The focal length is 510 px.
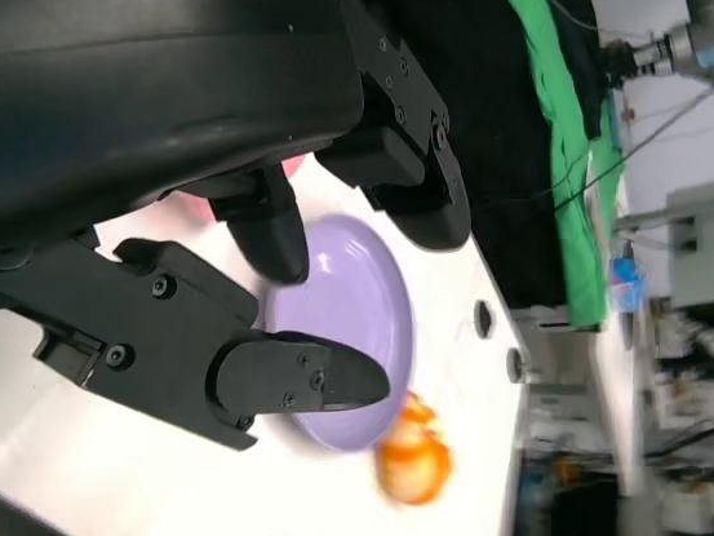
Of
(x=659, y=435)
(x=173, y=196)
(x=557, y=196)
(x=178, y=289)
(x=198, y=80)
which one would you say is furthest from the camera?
(x=659, y=435)

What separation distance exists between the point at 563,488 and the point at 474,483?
2.311 metres

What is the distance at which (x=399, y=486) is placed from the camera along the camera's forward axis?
46.9 centimetres

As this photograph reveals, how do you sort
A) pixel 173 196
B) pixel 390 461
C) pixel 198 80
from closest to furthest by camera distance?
pixel 198 80 → pixel 173 196 → pixel 390 461

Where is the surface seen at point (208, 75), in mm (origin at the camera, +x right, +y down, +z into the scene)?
(-19, -24, 64)

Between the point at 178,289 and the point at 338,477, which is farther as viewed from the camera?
the point at 338,477

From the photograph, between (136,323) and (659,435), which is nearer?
(136,323)

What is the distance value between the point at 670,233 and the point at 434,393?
1282mm

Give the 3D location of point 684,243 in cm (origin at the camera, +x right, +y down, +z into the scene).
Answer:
(96.3, -7.2, 146.2)

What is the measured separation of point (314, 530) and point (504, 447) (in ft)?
1.469

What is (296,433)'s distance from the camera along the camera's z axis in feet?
1.307

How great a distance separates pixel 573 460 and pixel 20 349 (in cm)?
279.8

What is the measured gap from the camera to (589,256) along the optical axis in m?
1.017

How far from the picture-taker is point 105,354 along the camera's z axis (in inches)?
3.18

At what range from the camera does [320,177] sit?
0.468m

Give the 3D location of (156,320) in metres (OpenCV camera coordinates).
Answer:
(-0.034, 0.009, 0.088)

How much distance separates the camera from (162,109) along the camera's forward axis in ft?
0.199

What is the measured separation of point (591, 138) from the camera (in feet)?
3.889

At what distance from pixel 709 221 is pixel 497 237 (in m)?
0.847

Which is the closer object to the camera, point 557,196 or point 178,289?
point 178,289

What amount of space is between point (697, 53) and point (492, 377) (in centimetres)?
97.5

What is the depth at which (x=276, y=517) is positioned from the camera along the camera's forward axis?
37.1cm

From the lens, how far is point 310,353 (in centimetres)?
11.2
